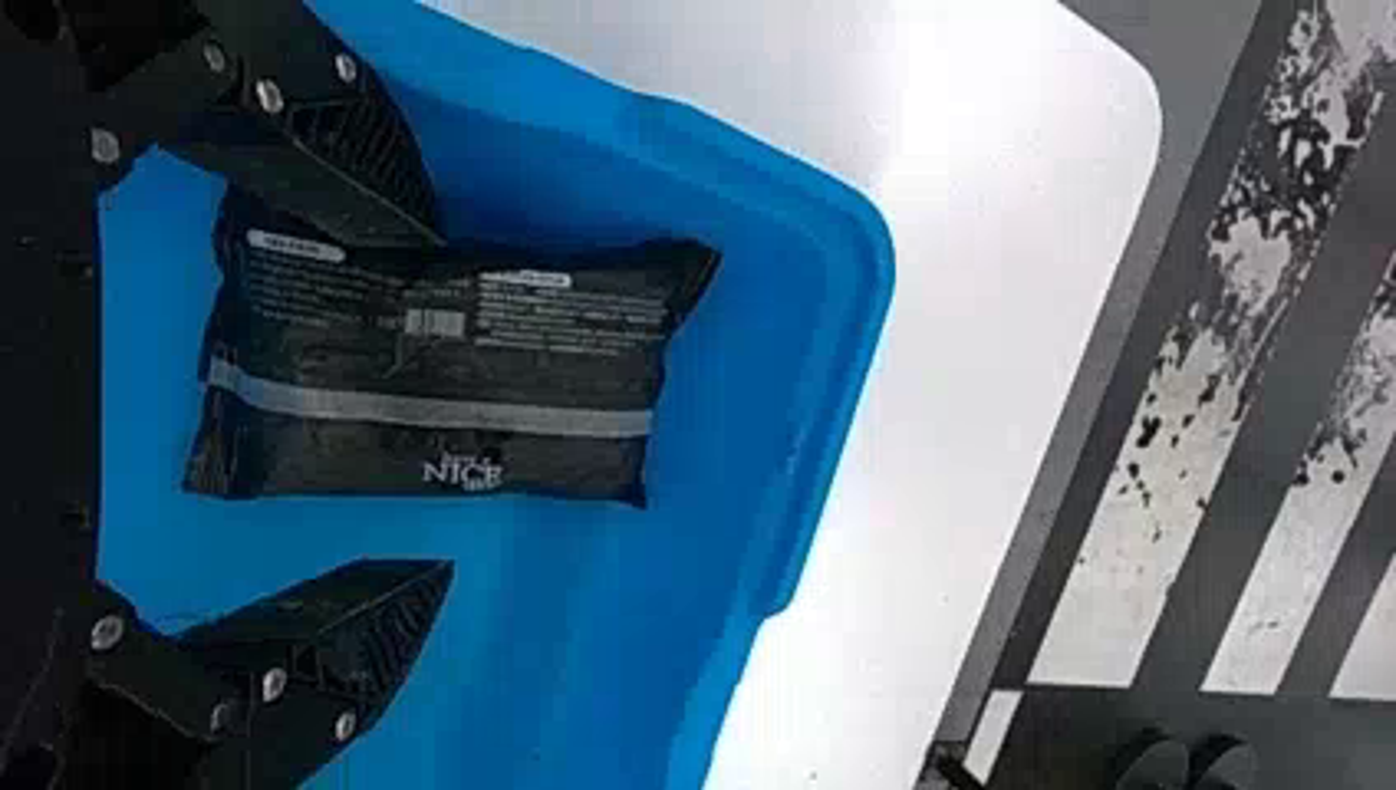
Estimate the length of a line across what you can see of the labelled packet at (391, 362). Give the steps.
True span ≈ 12.0 cm
Opposite edges: (206, 342), (658, 391)
Span in the image = √((658 - 206)² + (391 - 342)²) = 455 px
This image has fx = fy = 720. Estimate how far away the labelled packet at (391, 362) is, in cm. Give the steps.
Distance from the camera = focal length · true span / span in the image = 720 · 12.0 / 455 = 19.0 cm
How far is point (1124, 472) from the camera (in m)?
1.587
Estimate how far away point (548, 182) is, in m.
0.182
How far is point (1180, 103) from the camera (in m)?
1.389
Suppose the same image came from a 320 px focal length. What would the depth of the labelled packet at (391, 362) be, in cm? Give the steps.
Distance from the camera = focal length · true span / span in the image = 320 · 12.0 / 455 = 8.4 cm
